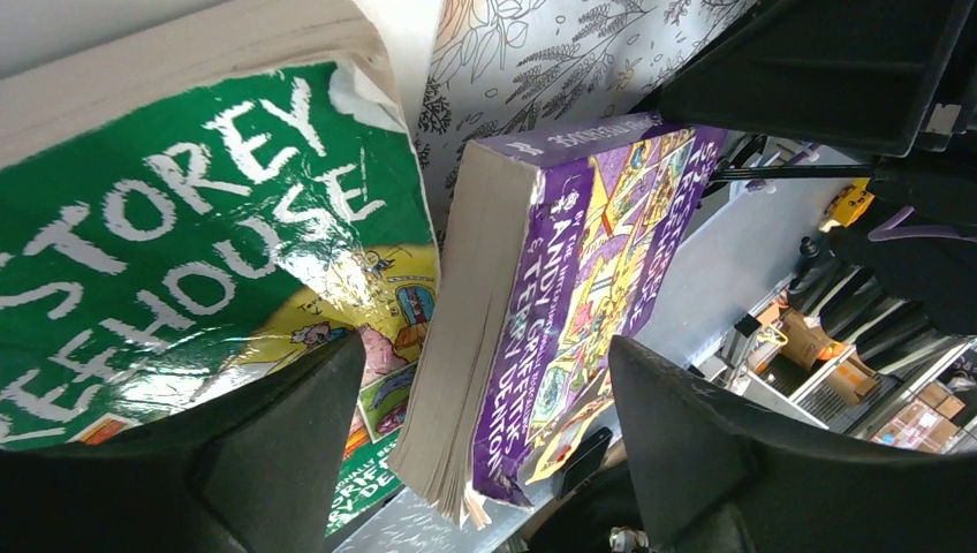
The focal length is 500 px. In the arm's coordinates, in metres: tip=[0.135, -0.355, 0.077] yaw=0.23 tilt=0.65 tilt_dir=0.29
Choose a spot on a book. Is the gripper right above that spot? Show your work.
Book: pixel (218, 235)
Where the gripper would land: (483, 344)
Offset right in the image ≈ -0.051 m
Offset up in the image ≈ 0.056 m
Image right, in the arm's axes = (cos(yaw), sin(yaw)) = (cos(0.23), sin(0.23)) = (0.974, 0.228)
Image up, in the arm's axes = (-sin(yaw), cos(yaw)) = (-0.228, 0.974)
Move = offset right · image right + offset up · image up = -0.051 · (0.974, 0.228) + 0.056 · (-0.228, 0.974) = (-0.062, 0.043) m
Target = tip + move = (0.135, -0.355) + (-0.062, 0.043) = (0.073, -0.312) m
Length of the move = √((-0.062)² + 0.043²) = 0.075 m
Lined up (within 0.02 m)? 0.075 ≥ 0.02, so no
